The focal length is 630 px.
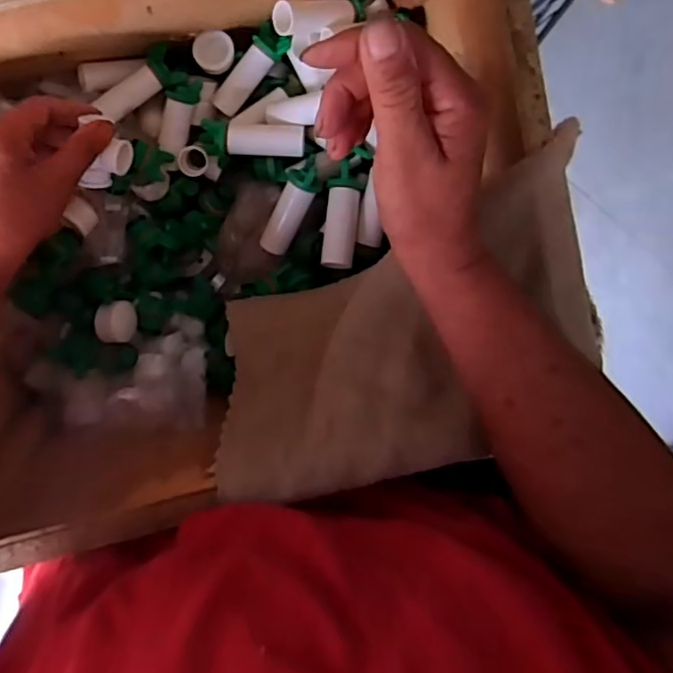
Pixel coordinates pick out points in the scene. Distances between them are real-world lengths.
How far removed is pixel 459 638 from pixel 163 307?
304 mm

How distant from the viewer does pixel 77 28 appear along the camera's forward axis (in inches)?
13.52

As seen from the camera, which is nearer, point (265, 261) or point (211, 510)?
point (211, 510)

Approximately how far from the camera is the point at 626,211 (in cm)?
151.3

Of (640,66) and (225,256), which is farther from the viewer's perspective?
(640,66)

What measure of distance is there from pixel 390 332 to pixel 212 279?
18.0cm

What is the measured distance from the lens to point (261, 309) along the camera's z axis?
43.4 centimetres

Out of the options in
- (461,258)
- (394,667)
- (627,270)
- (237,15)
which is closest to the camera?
(394,667)

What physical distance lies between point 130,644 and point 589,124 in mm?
1538

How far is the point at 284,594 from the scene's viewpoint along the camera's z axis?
285 mm

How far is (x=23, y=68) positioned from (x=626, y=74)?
1551 mm

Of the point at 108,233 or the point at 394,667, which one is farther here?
the point at 108,233

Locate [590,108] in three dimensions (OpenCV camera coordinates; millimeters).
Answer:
(597, -550, 1487)

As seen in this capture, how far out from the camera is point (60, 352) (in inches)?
17.81

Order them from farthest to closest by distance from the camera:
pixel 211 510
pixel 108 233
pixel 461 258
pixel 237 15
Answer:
pixel 108 233 → pixel 237 15 → pixel 211 510 → pixel 461 258

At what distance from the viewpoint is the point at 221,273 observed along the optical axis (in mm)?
499

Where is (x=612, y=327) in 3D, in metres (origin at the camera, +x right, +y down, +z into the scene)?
(0.646, -0.041, 1.601)

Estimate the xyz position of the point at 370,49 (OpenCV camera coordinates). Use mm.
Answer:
(14, -121, 251)

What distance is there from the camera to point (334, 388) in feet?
1.237

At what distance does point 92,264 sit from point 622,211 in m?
1.375

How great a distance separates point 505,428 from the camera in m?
0.333

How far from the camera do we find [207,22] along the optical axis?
1.360 feet

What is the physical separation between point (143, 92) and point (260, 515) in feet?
1.001
